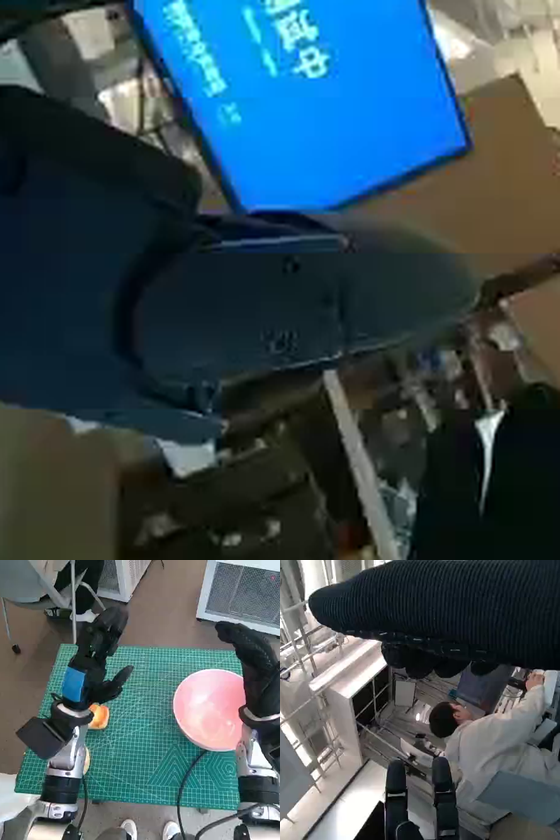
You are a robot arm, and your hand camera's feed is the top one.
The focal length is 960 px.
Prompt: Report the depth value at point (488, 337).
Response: About 3.69 m from the camera.

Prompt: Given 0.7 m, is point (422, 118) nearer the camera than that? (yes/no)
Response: no

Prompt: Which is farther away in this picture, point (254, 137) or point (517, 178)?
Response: Point (517, 178) is the more distant one.

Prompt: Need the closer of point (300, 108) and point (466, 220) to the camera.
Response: Closer: point (300, 108)

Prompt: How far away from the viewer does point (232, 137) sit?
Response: I'd say 1.25 m.

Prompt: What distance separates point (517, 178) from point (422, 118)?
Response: Around 2.62 m.

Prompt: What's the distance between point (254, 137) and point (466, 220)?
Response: About 2.63 m apart.

